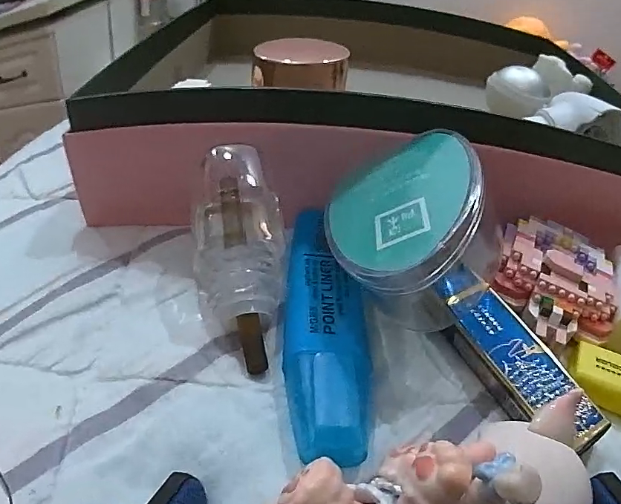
In three-dimensional space, how far apart are the copper-coloured jar @ column 301, row 62 and the teal-lidded round tin @ column 408, row 229? A rough figure will do. Don't use digits.
eleven centimetres
So how far away from us is the dark blue slim box @ column 520, row 355 in this picture? A rough figure will do. Don't use digits.
thirteen centimetres
Checking: how far is the teal-lidded round tin @ column 408, row 229 from my camera right now? A rough figure will do. Don't use digits.
twelve centimetres
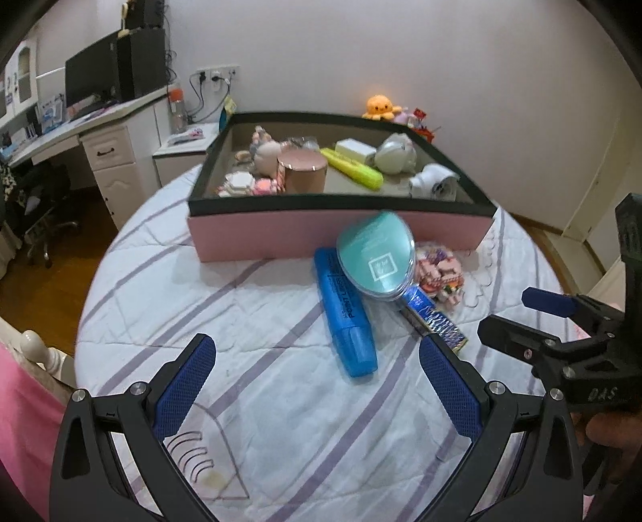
In three-dimensional space, how far apart are pixel column 240, row 149 and the blue highlighter @ column 347, row 317? A rough figure will do. Don't use digits.
twenty-nine centimetres
So how far away from us is pixel column 196, row 170 in this picture? A rough figure will do. Don't use digits.
twenty-nine centimetres
Checking: how far is pixel column 256, row 447 from my camera right now? A rough figure will do. Don't use digits.
ten centimetres
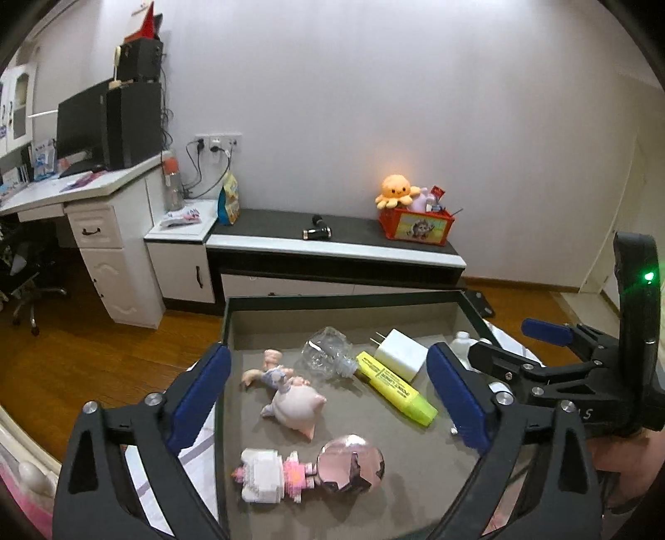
In three-dimensional space, how far apart are pixel column 242, row 403 and the pink faceted ball @ column 349, row 463? A rough figure will do. Don't use digits.
twelve centimetres
So how far away from us is the yellow highlighter @ column 395, row 386 in this picture? A rough figure will do. Don't use digits.
twenty-two centimetres
Checking: how far is the block toy @ column 272, row 478 from my camera right now? A rough figure will do. Don't use digits.
thirteen centimetres
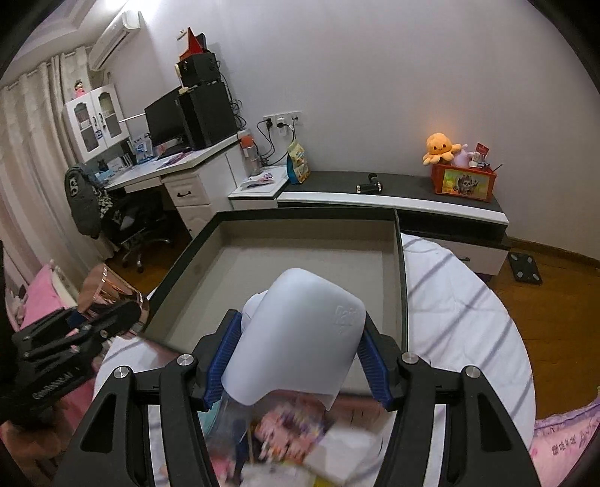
In three-dimensional space, how far apart are the low dark shelf @ column 394, row 191 and the orange toy bin @ column 463, row 184? A rough figure will do. Don't use digits.
thirty-seven centimetres
So how far away from us is the orange toy bin @ column 463, row 184 in this picture? A rough figure will do. Don't use digits.
eighty-five centimetres
Checking: how far is the low dark shelf @ column 394, row 191 from my camera right now? A rough figure will do. Don't use digits.
one hundred two centimetres
